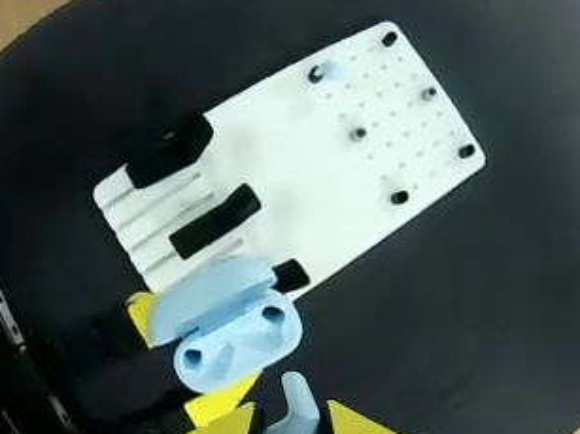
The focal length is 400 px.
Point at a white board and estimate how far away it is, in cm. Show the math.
Pixel: (288, 142)
Endpoints: (236, 97), (346, 265)
Apparent span = √((346 − 236)² + (265 − 97)²) = 201 px
Real span ≈ 15.7 cm
Depth = focal length × real span ÷ apparent span = 400 × 15.7 ÷ 201 = 31.2 cm
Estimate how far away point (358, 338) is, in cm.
31.8
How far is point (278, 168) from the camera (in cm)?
29.8
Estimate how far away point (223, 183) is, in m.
0.291
